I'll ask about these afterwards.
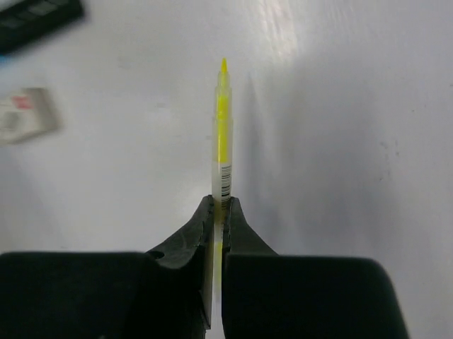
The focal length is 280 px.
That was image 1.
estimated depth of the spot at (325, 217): 0.187m
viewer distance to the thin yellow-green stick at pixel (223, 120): 0.124m
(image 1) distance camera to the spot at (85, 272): 0.032m
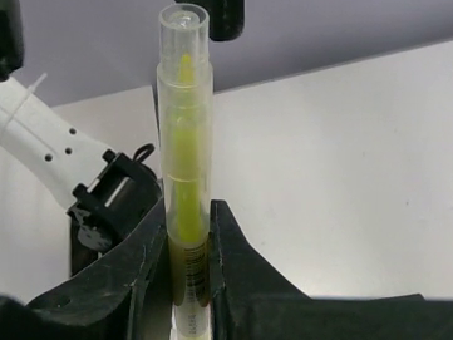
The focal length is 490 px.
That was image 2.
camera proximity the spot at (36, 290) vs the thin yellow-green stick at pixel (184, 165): The thin yellow-green stick at pixel (184, 165)
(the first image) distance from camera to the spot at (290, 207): 0.190m
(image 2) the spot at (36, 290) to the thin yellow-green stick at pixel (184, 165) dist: 0.541m
